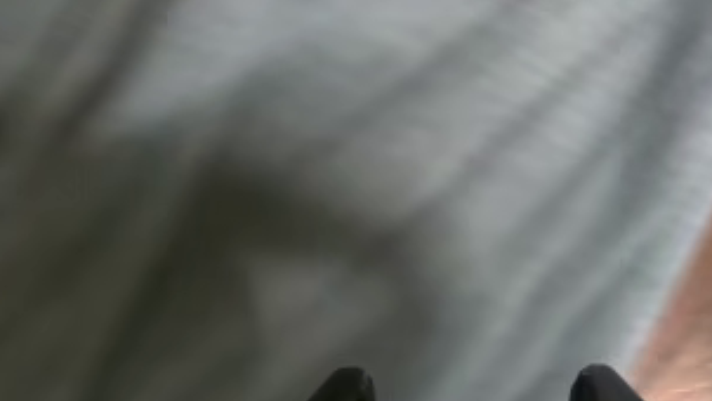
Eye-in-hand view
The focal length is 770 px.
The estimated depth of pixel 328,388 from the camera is 8.9 cm.
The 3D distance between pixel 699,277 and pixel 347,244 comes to 6.2 cm.
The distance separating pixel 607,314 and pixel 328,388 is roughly 6.1 cm.
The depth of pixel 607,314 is 12.9 cm.
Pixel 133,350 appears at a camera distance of 12.9 cm.
